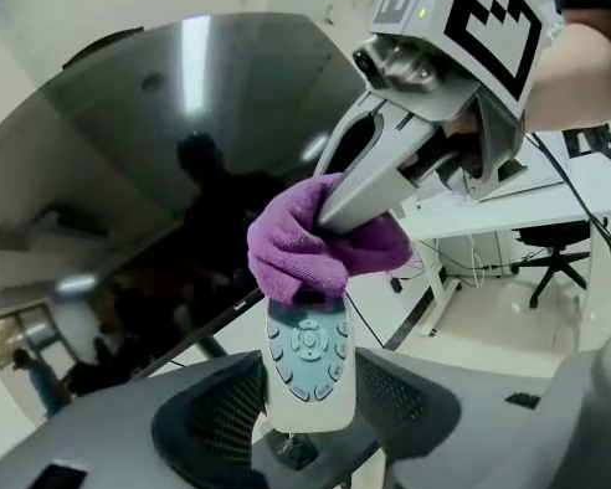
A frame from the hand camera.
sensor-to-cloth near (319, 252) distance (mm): 98
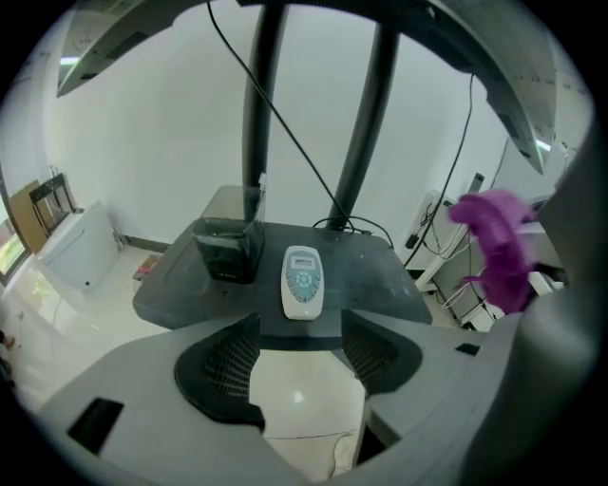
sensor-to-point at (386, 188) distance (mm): 626
